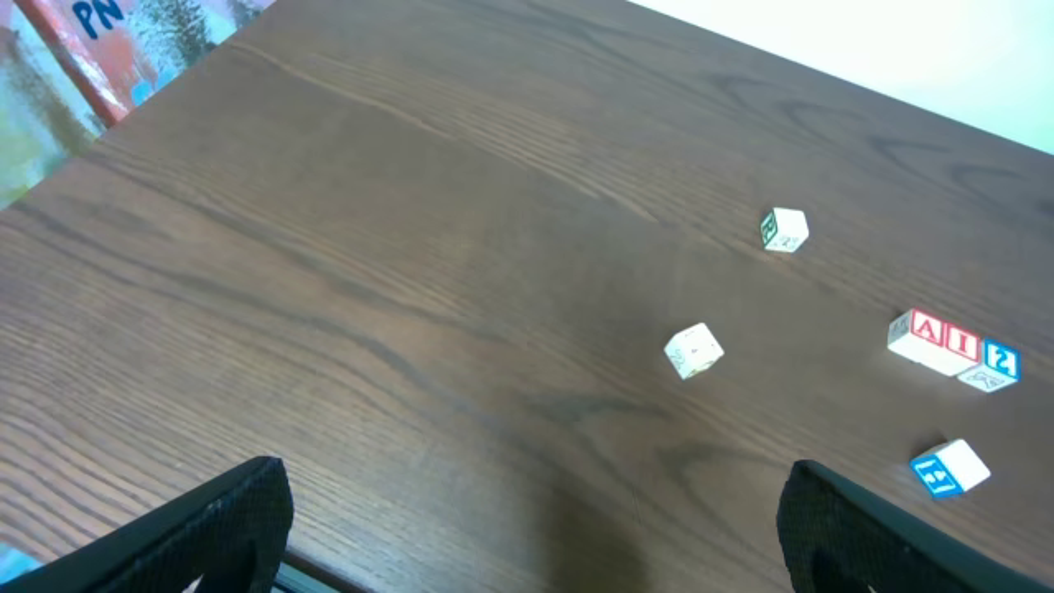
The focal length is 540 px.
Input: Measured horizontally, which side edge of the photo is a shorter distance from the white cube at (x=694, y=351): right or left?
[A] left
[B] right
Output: B
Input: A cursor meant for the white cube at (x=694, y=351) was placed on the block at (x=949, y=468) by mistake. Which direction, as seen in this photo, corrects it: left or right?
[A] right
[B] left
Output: B
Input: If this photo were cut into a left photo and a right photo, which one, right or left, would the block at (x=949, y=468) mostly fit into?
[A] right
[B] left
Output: A
